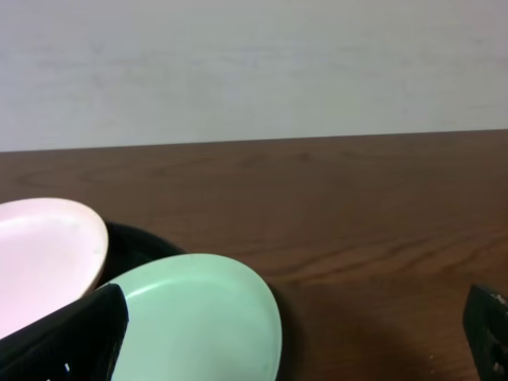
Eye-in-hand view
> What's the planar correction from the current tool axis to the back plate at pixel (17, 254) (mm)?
262 left, then 121 down
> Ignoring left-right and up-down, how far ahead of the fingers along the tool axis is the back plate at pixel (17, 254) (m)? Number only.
0.197
